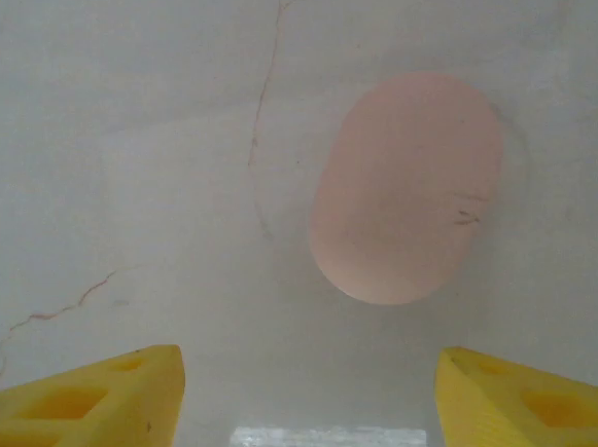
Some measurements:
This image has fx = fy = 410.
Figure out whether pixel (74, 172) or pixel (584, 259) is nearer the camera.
pixel (584, 259)

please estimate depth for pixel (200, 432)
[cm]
15.8

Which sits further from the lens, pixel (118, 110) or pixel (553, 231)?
pixel (118, 110)

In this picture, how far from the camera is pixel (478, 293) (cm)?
12.2

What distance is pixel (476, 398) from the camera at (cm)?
7.3

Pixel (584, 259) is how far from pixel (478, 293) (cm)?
3.0

